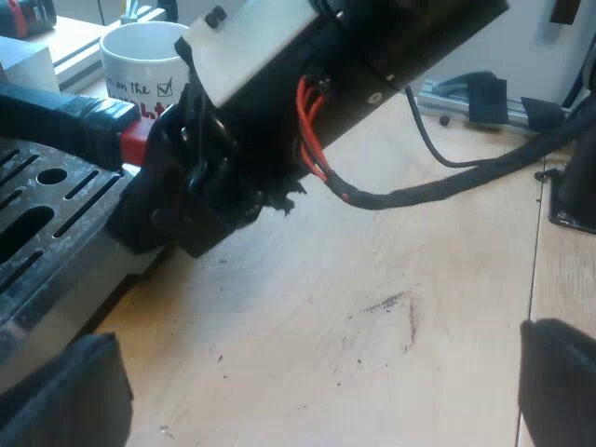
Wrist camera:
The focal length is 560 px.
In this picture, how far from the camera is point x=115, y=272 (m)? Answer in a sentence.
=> The depth of point x=115, y=272 is 0.351 m.
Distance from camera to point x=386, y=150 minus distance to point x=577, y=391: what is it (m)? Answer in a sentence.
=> Relative to point x=577, y=391, point x=386, y=150 is further back by 0.441 m.
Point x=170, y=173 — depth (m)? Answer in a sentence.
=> Measured from the camera, point x=170, y=173 is 0.248 m away.
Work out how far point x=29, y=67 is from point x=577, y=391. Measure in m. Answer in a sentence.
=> Between point x=29, y=67 and point x=577, y=391, the distance is 0.500 m.
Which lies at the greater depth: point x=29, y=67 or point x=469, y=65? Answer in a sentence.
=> Of point x=29, y=67 and point x=469, y=65, the one sitting further away is point x=469, y=65.
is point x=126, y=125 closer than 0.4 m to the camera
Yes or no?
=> Yes
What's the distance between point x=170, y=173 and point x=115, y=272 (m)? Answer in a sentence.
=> In the real scene, point x=170, y=173 and point x=115, y=272 are separated by 0.128 m, point to point.
